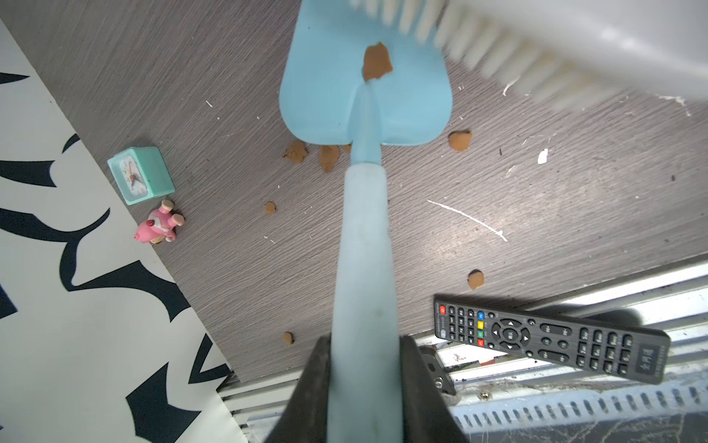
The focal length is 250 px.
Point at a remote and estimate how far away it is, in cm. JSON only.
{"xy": [591, 345], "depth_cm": 20.5}
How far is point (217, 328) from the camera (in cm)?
39.0
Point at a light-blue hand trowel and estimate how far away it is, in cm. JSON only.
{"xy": [328, 76], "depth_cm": 11.8}
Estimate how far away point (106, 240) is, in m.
0.384
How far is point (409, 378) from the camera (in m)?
0.070
